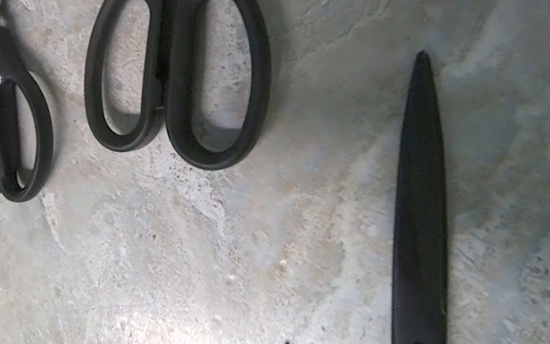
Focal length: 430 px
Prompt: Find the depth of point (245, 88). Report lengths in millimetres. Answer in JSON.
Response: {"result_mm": 145}

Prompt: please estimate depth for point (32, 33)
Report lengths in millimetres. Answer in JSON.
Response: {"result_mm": 163}

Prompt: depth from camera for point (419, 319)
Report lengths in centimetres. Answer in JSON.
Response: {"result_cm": 14.1}

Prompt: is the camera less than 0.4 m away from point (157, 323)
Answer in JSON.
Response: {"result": true}

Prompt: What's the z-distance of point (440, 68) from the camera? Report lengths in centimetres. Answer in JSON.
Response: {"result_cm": 13.4}

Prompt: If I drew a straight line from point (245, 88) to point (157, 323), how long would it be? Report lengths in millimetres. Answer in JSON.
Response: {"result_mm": 92}

